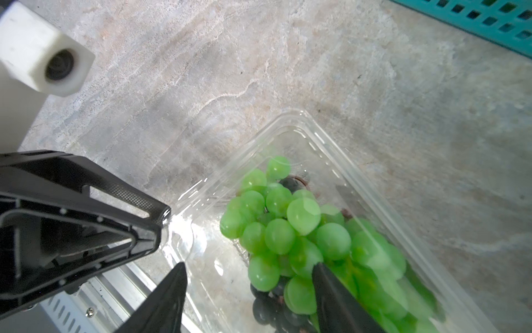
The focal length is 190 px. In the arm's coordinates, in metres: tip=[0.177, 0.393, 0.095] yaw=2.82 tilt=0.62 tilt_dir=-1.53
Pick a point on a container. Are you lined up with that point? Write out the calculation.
Container: pixel (220, 299)
Spot straight below the gripper: (280, 234)
Error right in the picture ≈ -0.060 m
Error up in the picture ≈ -0.061 m
Picture right, in the arm's axes = (cos(yaw), sin(yaw)) = (cos(2.82), sin(2.82)) = (-0.949, 0.316)
Picture up, in the arm's axes = (-sin(yaw), cos(yaw)) = (-0.316, -0.949)
Move = error right · picture right + error up · picture up = -0.060 · (-0.949, 0.316) + (-0.061) · (-0.316, -0.949) = (0.076, 0.039) m
Goal = tip + move = (0.177, 0.393) + (0.076, 0.039) = (0.253, 0.432) m
Length of the move = √(0.076² + 0.039²) = 0.085 m
Lined up (within 0.02 m)? 0.085 ≥ 0.02, so no
